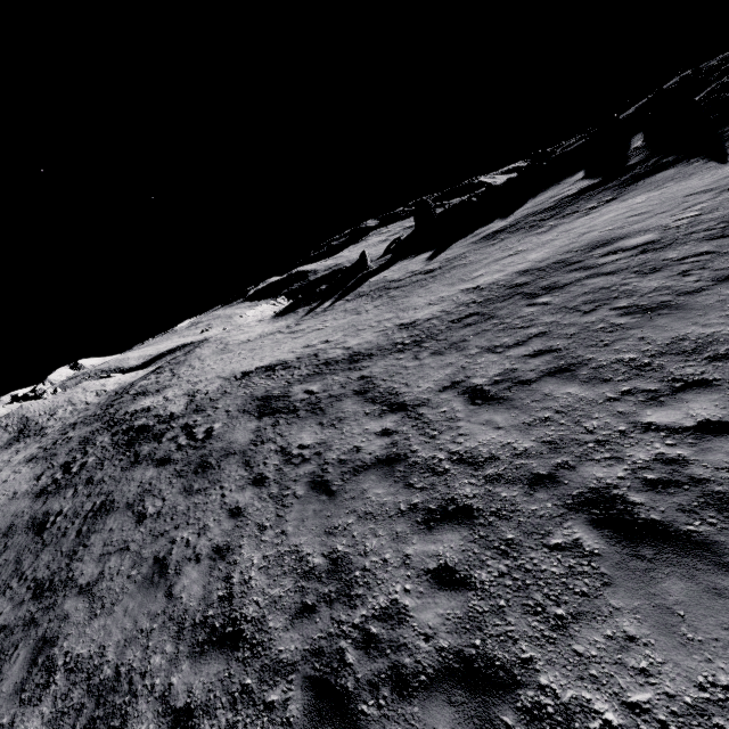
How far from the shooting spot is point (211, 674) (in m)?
5.39

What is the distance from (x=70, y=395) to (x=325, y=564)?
48901 mm

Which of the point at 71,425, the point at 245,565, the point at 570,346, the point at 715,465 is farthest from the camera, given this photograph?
the point at 71,425

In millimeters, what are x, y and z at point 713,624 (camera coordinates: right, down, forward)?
(3141, 2342, 3279)

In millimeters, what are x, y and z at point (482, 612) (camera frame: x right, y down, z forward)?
(1400, 2942, 4328)

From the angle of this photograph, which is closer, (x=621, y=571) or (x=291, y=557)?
(x=621, y=571)

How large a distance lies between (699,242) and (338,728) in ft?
43.4

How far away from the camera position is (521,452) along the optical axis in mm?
6160

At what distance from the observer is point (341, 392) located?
12359mm

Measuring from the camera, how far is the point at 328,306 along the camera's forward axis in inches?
1308

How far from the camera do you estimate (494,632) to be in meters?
4.08

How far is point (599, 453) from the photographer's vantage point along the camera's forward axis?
541cm

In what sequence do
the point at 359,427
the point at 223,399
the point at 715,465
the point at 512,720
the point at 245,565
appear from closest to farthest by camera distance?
the point at 512,720 < the point at 715,465 < the point at 245,565 < the point at 359,427 < the point at 223,399

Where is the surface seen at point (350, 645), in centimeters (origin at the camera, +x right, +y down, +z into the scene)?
(-19, 368, 478)

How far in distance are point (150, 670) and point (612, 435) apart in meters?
8.29

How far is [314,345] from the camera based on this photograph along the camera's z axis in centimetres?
2031

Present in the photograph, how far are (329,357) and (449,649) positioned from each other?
529 inches

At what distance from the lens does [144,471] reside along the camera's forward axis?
13594 mm

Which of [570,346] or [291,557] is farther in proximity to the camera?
[570,346]

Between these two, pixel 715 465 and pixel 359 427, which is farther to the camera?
pixel 359 427

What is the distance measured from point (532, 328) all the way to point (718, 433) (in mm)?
5635

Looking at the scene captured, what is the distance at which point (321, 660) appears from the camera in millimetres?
4797

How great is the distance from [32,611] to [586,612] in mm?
12136
